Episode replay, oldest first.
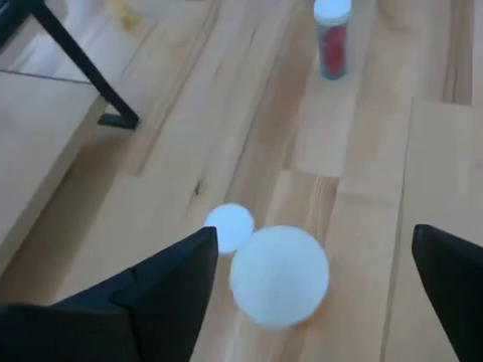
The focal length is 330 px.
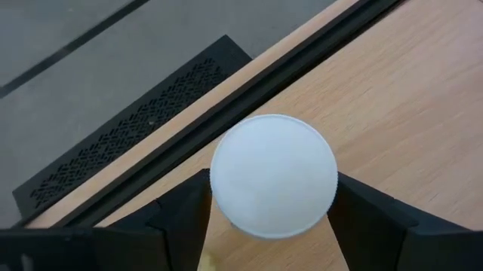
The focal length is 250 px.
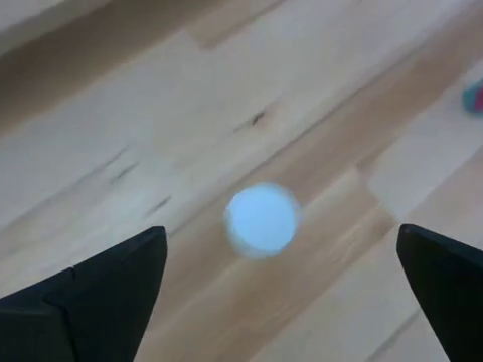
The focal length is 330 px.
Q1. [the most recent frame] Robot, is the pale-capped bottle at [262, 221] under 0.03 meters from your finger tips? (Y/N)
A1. Y.

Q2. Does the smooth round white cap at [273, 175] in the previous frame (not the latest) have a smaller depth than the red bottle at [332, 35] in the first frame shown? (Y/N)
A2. Y.

